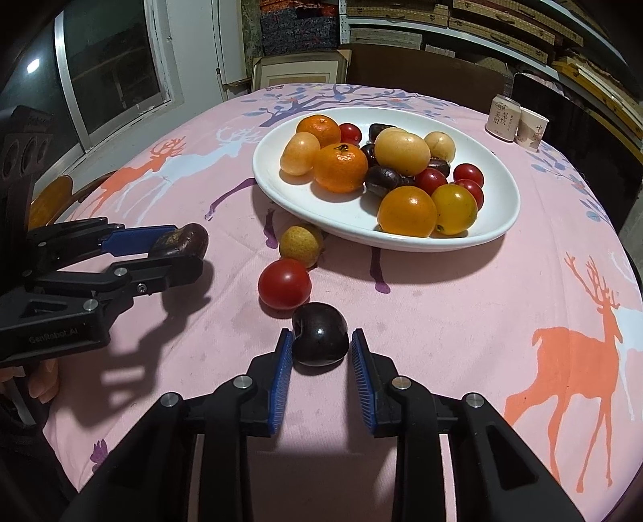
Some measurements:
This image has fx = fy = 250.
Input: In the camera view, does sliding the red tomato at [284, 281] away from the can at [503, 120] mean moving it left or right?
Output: left
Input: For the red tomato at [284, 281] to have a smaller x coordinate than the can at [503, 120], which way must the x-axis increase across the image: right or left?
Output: right
